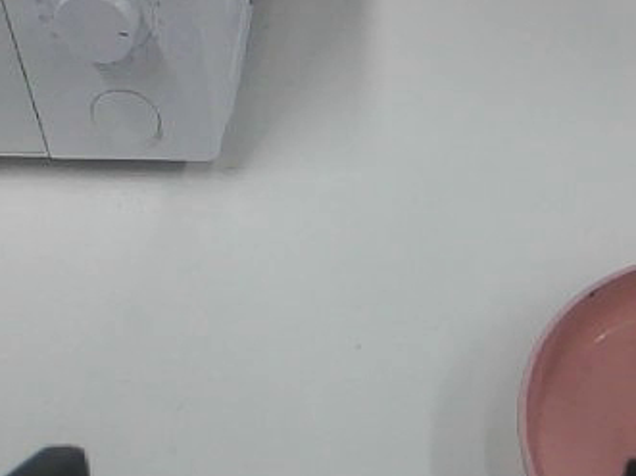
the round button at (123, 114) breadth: 33 mm.
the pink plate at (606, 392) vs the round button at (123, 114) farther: The round button.
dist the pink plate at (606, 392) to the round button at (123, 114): 268 mm.
